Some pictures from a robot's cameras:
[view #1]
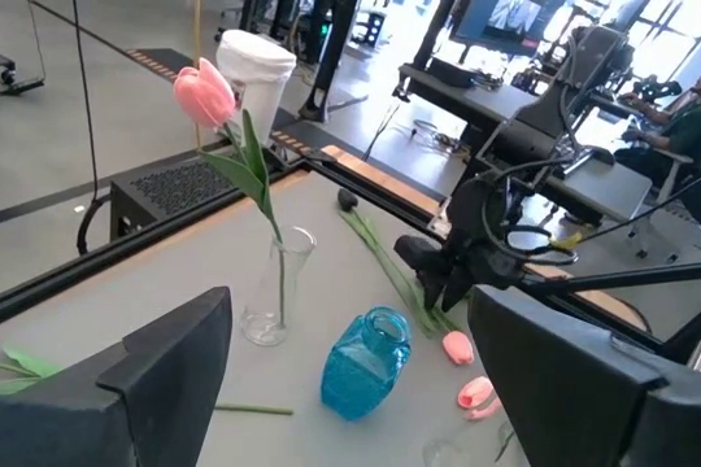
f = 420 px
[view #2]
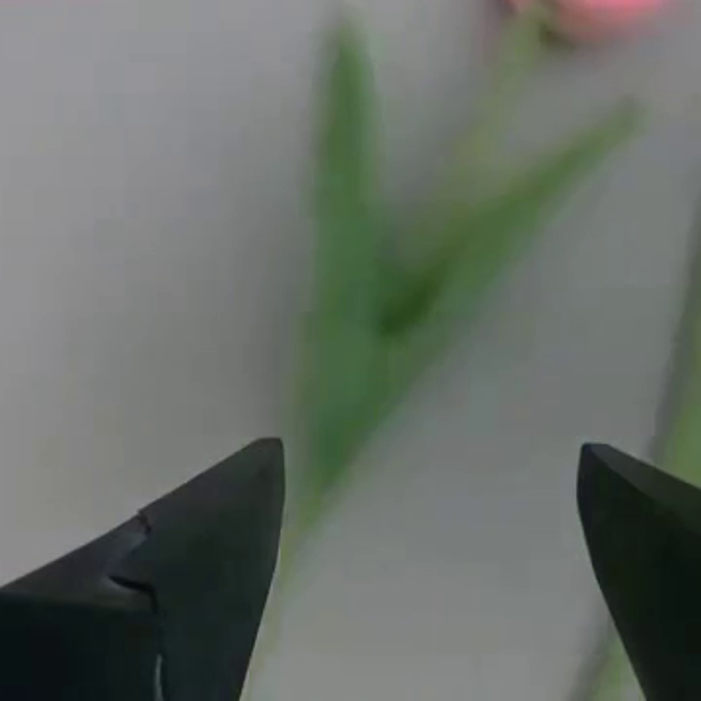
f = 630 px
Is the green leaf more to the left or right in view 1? left
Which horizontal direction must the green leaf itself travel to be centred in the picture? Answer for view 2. left
